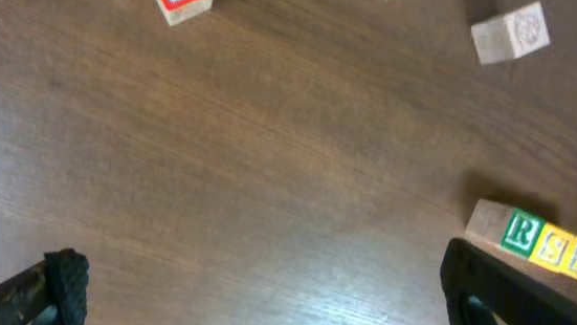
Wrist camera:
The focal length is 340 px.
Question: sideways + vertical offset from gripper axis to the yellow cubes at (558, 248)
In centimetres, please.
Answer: Right 22.8 centimetres / down 10.7 centimetres.

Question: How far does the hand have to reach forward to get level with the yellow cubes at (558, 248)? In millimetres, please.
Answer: 122 millimetres.

